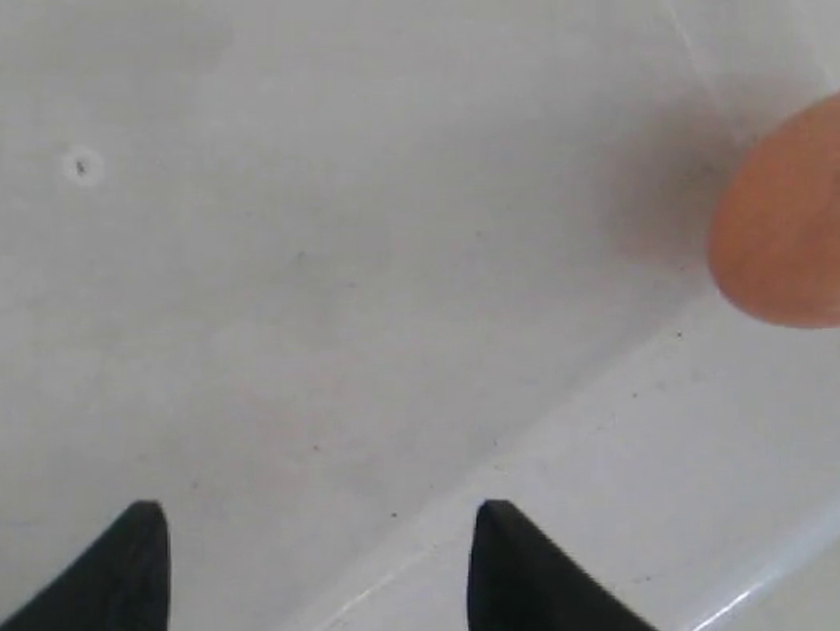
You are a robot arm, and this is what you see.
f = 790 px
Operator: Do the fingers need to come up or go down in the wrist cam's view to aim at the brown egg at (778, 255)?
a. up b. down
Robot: a
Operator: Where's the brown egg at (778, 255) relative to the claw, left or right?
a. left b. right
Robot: b
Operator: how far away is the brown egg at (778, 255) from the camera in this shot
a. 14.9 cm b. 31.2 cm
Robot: a
